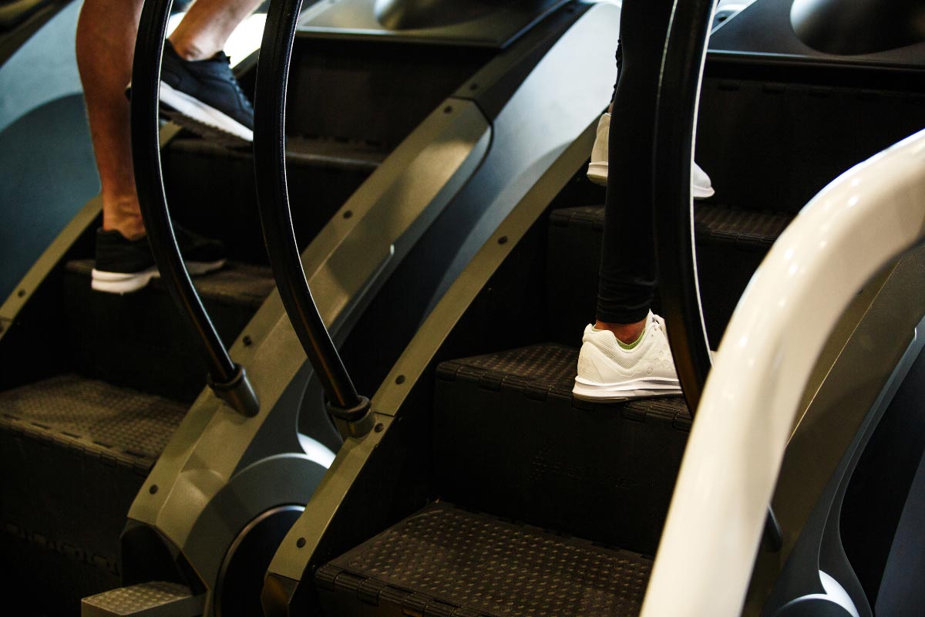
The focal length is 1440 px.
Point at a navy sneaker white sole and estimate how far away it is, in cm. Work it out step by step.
Pixel: (142, 277)
Edge pixels: (89, 285), (223, 264)
Apparent size = sqrt((223 - 89)^2 + (285 - 264)^2) = 136 px
Actual size: about 27.4 cm
Distance from the camera = focal length * actual size / apparent size = 1440 * 27.4 / 136 = 290.1 cm
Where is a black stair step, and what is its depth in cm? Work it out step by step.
Pixel: (554, 446)
Edge pixels: (435, 404), (672, 490)
Apparent size = sqrt((672 - 435)^2 + (490 - 404)^2) = 252 px
Actual size: about 42.3 cm
Distance from the camera = focal length * actual size / apparent size = 1440 * 42.3 / 252 = 241.7 cm
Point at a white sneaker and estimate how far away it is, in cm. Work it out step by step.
Pixel: (602, 163)
Edge pixels: (591, 148), (715, 191)
Apparent size = sqrt((715 - 591)^2 + (191 - 148)^2) = 131 px
Actual size: about 22.4 cm
Distance from the camera = focal length * actual size / apparent size = 1440 * 22.4 / 131 = 246.2 cm
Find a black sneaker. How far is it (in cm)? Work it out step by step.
Pixel: (139, 260)
Edge pixels: (93, 268), (223, 250)
Apparent size = sqrt((223 - 93)^2 + (268 - 250)^2) = 131 px
Actual size: about 26.7 cm
Distance from the camera = focal length * actual size / apparent size = 1440 * 26.7 / 131 = 293.5 cm
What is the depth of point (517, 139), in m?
3.130
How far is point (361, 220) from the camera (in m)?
2.870
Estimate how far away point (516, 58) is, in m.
3.175
